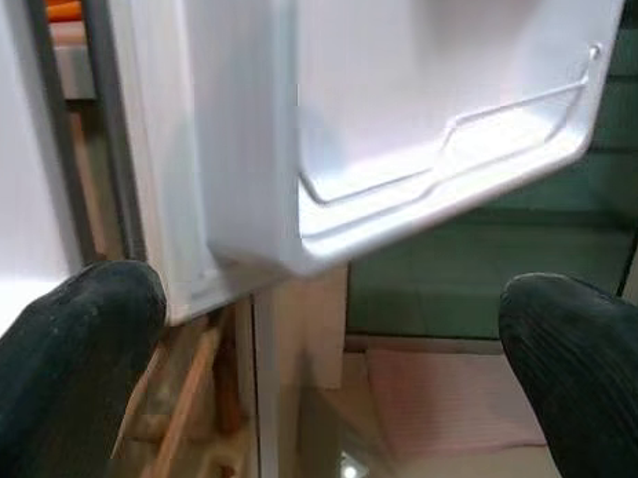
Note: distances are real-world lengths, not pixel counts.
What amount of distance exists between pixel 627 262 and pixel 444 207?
42.32 inches

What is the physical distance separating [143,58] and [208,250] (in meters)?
0.111

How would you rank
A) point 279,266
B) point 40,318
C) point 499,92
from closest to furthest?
1. point 40,318
2. point 279,266
3. point 499,92

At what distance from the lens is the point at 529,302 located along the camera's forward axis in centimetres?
9.3

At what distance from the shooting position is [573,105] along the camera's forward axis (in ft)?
1.524

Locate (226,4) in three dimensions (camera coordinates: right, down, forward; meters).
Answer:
(-0.043, -0.108, 0.255)

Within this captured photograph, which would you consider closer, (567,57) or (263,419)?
(567,57)

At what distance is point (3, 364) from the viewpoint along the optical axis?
0.062m

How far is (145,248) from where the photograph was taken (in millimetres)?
307

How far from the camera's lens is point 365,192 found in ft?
1.050

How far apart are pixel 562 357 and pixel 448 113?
337 millimetres

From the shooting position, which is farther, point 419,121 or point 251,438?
point 251,438

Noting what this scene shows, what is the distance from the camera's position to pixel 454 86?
395 millimetres

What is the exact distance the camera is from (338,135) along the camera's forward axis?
31.0cm

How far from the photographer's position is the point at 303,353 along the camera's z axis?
1.111 meters

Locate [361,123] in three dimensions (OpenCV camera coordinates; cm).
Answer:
(2.4, -6.7, 32.8)

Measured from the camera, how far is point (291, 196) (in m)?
0.283

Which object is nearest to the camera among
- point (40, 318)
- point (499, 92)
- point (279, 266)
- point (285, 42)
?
point (40, 318)

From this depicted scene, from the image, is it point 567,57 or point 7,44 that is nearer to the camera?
point 7,44

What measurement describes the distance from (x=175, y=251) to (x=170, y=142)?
6.4cm

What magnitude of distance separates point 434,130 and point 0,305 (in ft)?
0.949

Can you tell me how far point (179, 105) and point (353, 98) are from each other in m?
0.103

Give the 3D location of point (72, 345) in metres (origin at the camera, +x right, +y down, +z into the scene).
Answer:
(-0.030, 0.013, 0.067)
